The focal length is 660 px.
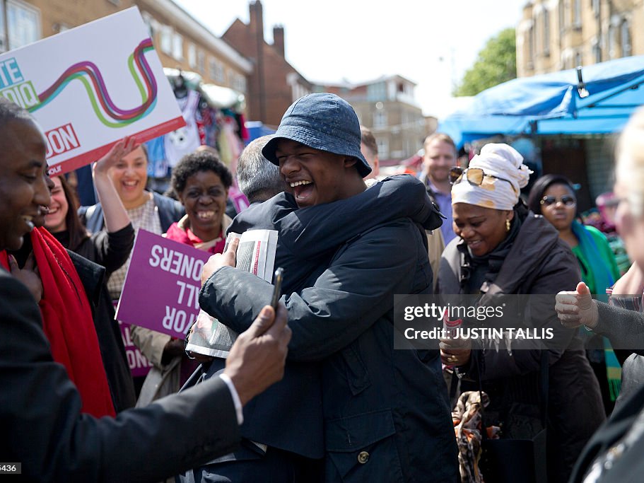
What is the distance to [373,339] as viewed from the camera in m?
2.35

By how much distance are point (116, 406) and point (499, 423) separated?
73.0 inches

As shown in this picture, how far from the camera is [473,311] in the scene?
340cm

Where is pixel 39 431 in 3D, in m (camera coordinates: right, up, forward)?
(-0.65, -0.44, 1.52)

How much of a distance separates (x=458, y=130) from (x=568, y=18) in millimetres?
25513

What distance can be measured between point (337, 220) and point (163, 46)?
24201 mm

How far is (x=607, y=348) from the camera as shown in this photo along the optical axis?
4942 mm

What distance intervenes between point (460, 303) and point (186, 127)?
5547 mm

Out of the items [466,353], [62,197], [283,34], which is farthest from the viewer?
[283,34]

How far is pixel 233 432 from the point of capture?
1.76 meters

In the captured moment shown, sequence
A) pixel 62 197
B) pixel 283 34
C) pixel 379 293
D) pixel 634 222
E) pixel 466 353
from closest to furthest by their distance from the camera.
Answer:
pixel 634 222, pixel 379 293, pixel 466 353, pixel 62 197, pixel 283 34

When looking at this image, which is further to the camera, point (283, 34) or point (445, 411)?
point (283, 34)

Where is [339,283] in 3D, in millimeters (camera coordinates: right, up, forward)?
(60, -143, 2219)

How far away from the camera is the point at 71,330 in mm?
2636

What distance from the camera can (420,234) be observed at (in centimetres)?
248

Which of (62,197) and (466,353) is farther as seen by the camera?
(62,197)

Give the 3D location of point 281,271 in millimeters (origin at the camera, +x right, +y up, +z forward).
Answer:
(-111, -82, 1815)

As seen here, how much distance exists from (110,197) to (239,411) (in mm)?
2143

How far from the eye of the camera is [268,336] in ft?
6.12

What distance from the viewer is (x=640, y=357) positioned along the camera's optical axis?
2879mm

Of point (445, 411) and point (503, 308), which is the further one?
point (503, 308)

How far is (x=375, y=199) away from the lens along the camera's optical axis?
2320 millimetres

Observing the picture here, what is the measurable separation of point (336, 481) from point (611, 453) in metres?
1.12
